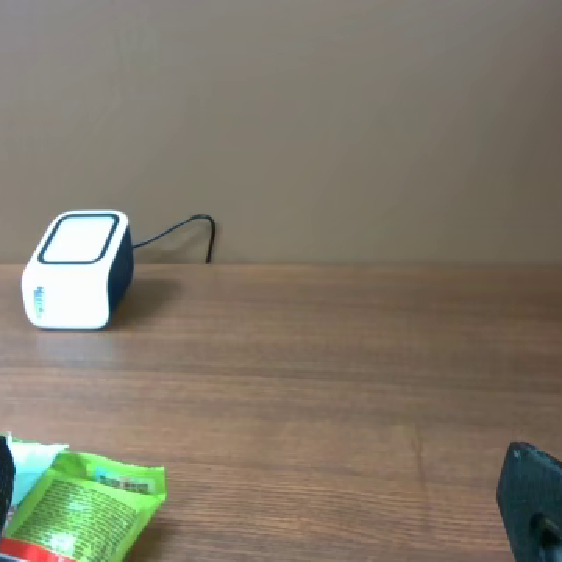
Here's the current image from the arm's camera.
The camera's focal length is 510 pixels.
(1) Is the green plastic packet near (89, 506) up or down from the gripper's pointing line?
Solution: down
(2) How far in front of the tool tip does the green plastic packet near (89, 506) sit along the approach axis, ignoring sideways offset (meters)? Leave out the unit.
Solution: 0.119
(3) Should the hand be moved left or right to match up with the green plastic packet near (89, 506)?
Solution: left
